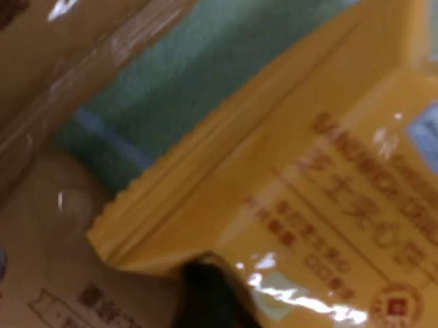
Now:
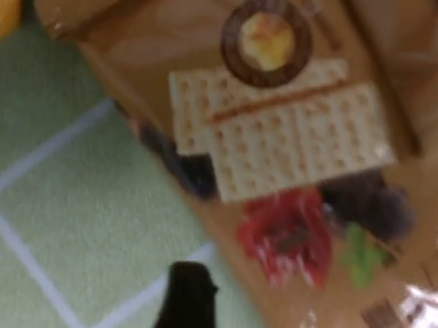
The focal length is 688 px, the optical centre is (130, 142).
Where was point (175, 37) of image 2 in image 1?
out of view
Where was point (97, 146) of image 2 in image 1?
out of view
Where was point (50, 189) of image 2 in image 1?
out of view
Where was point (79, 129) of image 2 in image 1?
out of view
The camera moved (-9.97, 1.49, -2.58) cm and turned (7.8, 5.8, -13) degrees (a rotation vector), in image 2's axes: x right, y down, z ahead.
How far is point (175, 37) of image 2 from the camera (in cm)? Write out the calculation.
Match in image 1: out of view, so can't triangulate
Estimated depth ≈ 14.2 cm
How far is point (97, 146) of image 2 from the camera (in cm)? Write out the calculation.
Match in image 1: out of view, so can't triangulate
Estimated depth ≈ 15.9 cm
